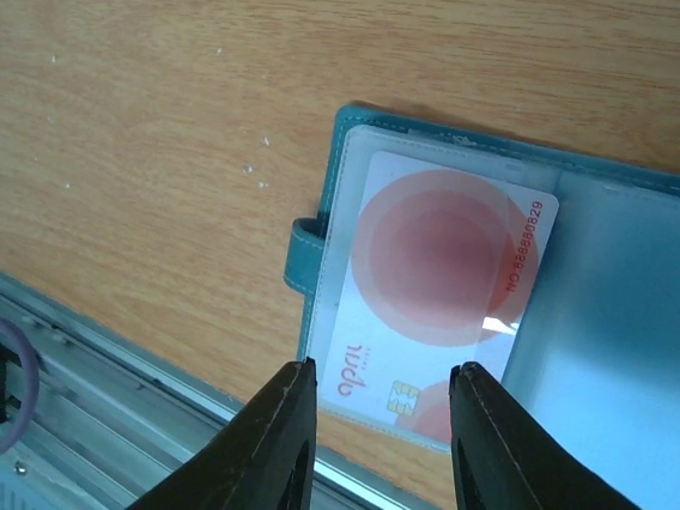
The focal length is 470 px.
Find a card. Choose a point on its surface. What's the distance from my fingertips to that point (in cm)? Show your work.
Where the fingertips would meet: pixel (382, 386), depth ≈ 9.5 cm
Card: pixel (450, 241), depth ≈ 13.6 cm
Ahead = object depth - fingertip depth = 13.6 - 9.5 = 4.1 cm
Right of the fingertips ≈ 2.0 cm
Down from the fingertips ≈ -2.8 cm
Straight-line distance = √(ahead² + right² + down²) = √(4.1² + 2.0² + (-2.8)²) = 5.4 cm
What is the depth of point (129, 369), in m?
0.26
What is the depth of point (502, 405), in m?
0.07
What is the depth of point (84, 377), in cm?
25.1
